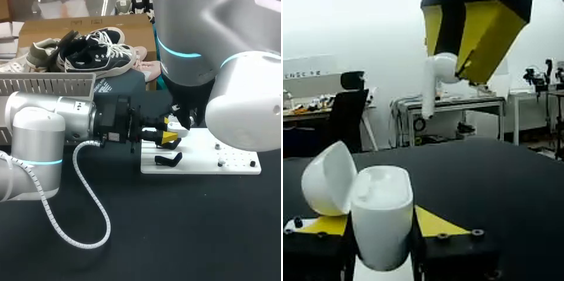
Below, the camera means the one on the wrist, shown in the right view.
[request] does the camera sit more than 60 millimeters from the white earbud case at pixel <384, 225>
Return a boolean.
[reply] true
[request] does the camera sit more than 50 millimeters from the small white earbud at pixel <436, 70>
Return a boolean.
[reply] true
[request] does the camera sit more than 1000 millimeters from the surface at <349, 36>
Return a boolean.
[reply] true
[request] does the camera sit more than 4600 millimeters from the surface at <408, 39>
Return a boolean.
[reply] false
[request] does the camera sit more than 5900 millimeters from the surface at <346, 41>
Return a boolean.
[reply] false
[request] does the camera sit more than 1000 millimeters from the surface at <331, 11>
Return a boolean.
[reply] true
